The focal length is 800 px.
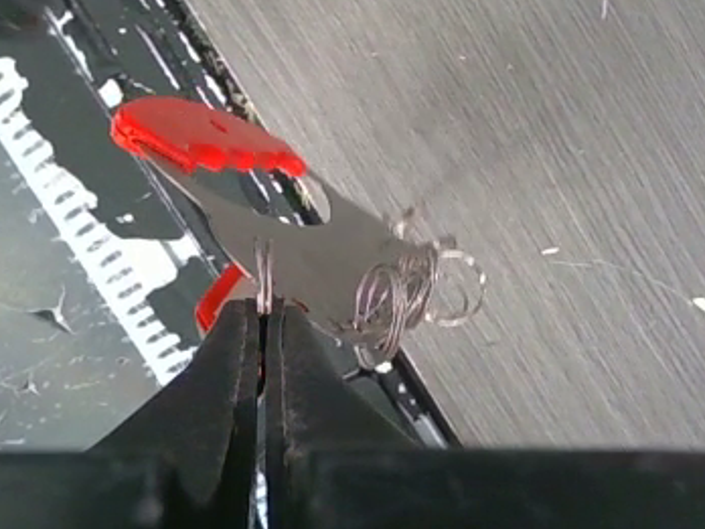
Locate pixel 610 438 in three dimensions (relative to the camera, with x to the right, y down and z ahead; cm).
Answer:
(14.0, 9.5, 45.6)

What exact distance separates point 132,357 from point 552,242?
0.248 m

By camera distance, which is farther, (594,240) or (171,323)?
(171,323)

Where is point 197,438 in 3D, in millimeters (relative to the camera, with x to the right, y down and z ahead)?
(-16, 18, 81)

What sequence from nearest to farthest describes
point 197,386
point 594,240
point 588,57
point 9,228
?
point 197,386 < point 588,57 < point 594,240 < point 9,228

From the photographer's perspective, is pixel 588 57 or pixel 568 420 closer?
pixel 588 57

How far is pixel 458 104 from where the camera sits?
0.410 metres

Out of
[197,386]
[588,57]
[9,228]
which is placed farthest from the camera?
[9,228]

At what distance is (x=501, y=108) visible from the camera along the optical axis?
1.341 feet

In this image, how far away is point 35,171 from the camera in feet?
1.444

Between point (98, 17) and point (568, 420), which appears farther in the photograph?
point (568, 420)

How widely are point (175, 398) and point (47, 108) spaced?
0.382 m

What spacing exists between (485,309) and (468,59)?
13.3cm

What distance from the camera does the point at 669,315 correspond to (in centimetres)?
43.3

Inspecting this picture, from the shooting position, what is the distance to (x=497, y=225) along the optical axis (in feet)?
1.401

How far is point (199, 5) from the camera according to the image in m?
0.406

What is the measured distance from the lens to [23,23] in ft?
0.280

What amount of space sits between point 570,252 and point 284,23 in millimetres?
191

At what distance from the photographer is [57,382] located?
0.479 metres

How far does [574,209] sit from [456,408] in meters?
0.129

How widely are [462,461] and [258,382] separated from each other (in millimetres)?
69

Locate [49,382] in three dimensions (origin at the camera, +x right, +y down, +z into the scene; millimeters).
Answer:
(-187, 73, 479)

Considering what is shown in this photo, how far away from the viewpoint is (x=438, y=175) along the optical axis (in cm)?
42.2
